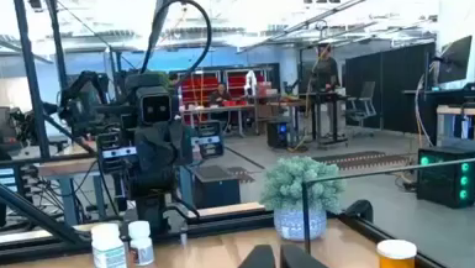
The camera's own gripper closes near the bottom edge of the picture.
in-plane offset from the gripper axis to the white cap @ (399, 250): 17.3 centimeters to the right and 17.4 centimeters down.
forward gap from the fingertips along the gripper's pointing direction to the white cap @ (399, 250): 32.9 centimeters.
